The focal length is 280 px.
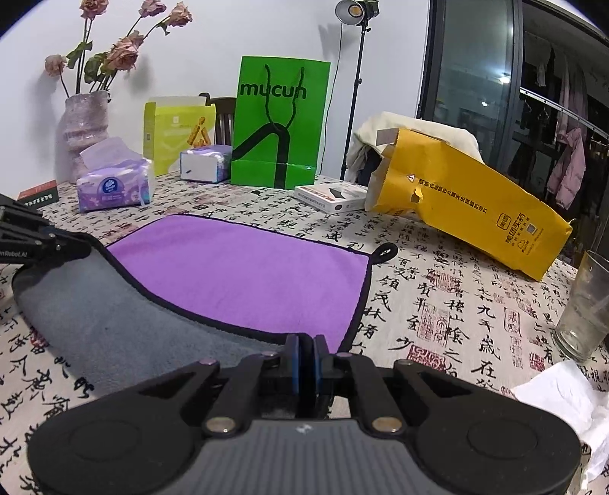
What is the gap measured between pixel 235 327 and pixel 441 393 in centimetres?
13.8

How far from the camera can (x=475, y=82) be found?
1.377m

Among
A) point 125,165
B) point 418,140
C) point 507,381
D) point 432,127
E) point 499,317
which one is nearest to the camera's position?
point 507,381

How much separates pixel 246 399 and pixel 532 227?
1.452 ft

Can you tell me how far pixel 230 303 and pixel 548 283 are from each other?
0.492 meters

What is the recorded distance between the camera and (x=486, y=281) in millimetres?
327

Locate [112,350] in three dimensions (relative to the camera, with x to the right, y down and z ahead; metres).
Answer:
(-0.129, 0.051, 0.152)

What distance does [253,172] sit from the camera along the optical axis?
21.60 inches

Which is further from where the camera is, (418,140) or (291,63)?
(291,63)

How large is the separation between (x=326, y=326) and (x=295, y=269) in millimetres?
86

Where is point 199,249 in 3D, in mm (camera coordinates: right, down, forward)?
(-118, -28, 299)

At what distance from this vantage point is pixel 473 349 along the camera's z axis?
21.4 cm

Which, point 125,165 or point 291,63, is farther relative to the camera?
point 291,63

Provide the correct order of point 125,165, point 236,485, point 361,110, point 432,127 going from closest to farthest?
point 236,485 → point 125,165 → point 432,127 → point 361,110

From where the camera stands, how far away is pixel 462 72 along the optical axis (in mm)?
1387

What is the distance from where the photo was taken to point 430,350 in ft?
0.695

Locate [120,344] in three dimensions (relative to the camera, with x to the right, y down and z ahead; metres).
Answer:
(-0.124, 0.047, 0.157)

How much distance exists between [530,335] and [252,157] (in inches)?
21.95

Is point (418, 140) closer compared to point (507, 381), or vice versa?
point (507, 381)

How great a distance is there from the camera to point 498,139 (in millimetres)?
1464

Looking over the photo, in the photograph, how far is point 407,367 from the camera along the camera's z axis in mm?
82

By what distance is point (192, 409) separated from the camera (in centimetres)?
6.3

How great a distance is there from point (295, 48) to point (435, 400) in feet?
5.696
